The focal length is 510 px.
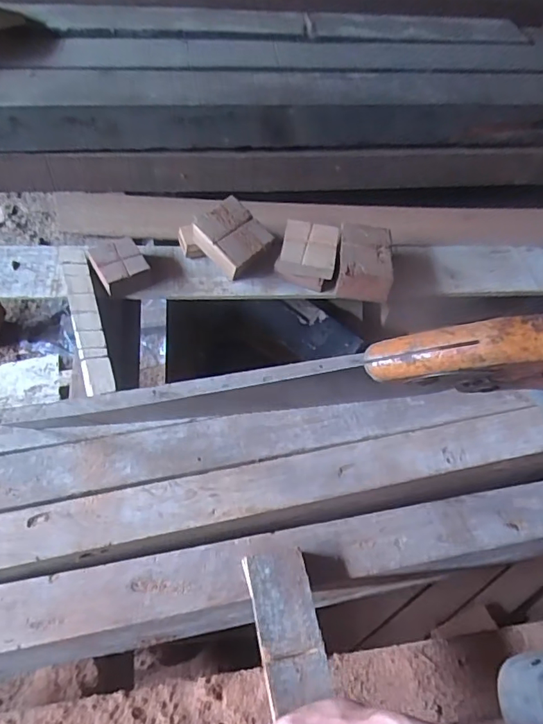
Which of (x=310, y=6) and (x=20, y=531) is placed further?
(x=310, y=6)

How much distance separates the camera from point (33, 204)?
131.2 centimetres

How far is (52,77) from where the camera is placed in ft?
2.854

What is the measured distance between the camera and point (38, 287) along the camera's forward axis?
78.4 cm

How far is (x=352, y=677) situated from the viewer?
18.66 inches

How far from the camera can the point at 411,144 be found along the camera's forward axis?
37.91 inches

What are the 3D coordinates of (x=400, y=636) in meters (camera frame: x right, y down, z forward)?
(0.189, 0.401, 0.741)

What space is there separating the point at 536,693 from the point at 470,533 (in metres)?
0.136

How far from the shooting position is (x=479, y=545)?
0.457 m

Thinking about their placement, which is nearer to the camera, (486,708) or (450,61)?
(486,708)

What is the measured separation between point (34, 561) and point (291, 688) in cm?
23.3

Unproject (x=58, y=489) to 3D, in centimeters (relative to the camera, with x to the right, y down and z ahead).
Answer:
(-19.5, 11.7, 46.6)

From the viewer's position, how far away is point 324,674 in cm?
37.6

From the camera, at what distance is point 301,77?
93.8 centimetres

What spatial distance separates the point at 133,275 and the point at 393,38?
2.680 feet

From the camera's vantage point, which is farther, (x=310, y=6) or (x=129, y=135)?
(x=310, y=6)

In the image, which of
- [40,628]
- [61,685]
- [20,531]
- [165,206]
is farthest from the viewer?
[165,206]

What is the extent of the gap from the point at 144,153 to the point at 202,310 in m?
0.296

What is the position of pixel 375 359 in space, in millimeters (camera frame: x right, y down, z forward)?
(54, -1, 261)

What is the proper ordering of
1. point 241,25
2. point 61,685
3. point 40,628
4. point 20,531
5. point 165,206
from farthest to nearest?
point 241,25
point 165,206
point 61,685
point 20,531
point 40,628

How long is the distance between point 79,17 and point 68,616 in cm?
111.1

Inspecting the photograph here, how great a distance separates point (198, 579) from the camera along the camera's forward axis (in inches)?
16.84

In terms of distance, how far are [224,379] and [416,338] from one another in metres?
0.321
